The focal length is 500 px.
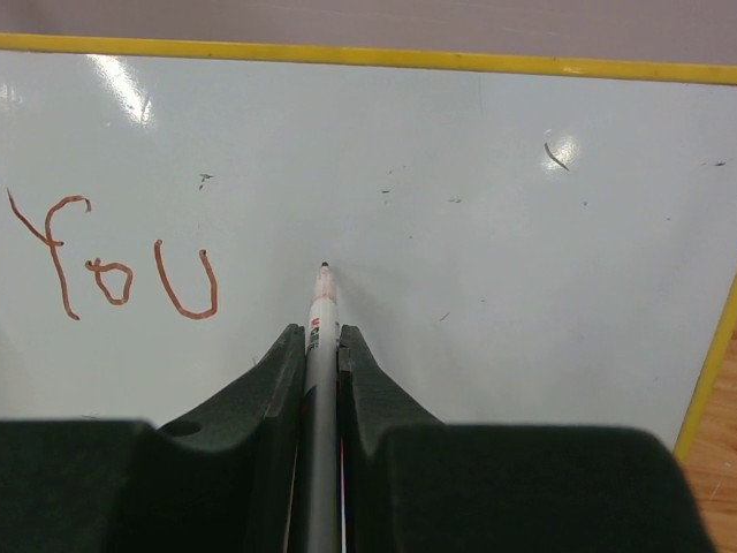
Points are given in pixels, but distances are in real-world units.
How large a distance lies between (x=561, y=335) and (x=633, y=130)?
0.082 m

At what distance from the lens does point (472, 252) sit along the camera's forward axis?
0.196m

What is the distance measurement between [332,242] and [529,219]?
0.250 ft

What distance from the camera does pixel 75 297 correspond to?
0.213 meters

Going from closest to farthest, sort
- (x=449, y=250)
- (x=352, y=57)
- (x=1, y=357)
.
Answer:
(x=352, y=57) → (x=449, y=250) → (x=1, y=357)

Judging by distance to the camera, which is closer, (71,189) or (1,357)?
(71,189)

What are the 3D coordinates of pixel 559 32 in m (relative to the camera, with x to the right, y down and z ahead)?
(0.168, -0.216, 0.442)

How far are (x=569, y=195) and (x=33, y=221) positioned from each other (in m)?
0.218

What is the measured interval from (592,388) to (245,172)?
0.168 meters

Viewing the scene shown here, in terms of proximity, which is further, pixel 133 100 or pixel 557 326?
pixel 557 326

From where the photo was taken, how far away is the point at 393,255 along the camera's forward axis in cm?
19.8

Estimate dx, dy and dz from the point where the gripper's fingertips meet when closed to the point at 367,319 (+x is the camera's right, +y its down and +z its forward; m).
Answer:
(0.013, -0.001, 0.059)

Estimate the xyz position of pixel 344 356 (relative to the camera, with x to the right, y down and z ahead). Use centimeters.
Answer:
(-0.6, 1.9, 11.7)

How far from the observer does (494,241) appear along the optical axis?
0.636ft

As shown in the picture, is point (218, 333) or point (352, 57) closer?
point (352, 57)

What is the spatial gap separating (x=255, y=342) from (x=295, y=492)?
0.411 ft

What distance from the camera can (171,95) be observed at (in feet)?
0.597

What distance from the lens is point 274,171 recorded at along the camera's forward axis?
190 millimetres

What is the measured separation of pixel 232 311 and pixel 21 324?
102mm

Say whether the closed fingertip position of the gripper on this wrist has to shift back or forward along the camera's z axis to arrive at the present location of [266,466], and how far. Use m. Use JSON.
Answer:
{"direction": "back", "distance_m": 0.078}

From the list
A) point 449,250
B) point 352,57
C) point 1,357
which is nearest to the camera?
point 352,57

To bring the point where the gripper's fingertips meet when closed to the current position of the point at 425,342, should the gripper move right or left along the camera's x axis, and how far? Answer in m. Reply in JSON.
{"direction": "right", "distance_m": 0.037}

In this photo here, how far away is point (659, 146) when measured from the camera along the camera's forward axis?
0.180m

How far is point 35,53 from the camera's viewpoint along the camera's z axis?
0.180 m

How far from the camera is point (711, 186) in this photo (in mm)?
184

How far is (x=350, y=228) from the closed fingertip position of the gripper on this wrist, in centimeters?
6.0

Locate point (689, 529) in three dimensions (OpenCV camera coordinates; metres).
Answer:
(0.020, 0.016, 0.031)
